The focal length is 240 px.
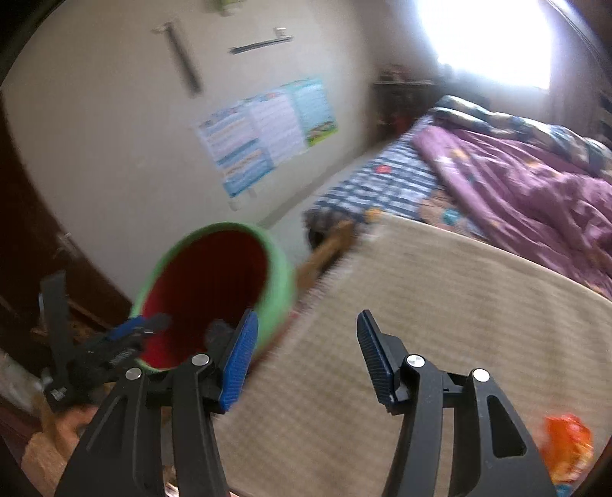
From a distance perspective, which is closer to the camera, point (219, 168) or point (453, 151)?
point (453, 151)

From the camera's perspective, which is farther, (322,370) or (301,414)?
(322,370)

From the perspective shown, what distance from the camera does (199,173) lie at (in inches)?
51.04

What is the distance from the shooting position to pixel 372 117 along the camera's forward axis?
7.259 feet

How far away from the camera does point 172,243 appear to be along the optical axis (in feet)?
4.387

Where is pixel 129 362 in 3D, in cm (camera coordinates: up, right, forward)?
(-9.0, -15.3, 14.4)

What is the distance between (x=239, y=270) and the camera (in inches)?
15.03

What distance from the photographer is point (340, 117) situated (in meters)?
1.913

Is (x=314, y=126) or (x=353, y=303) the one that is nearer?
(x=353, y=303)

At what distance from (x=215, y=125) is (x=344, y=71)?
4.588ft

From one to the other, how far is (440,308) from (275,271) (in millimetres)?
188

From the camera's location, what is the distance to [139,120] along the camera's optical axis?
2.894 feet

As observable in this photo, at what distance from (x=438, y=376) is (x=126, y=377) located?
11.3cm

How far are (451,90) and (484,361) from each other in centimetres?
255.9

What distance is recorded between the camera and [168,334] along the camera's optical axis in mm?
325

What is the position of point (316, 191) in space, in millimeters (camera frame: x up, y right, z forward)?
(582, 81, 2015)

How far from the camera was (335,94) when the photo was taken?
175.6cm

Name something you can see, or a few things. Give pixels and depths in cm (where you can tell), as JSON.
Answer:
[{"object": "orange wrapper", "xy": [566, 444]}, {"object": "beige checked mat", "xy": [440, 306], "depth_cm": 22.7}, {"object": "bin", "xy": [279, 283], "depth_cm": 24.7}]
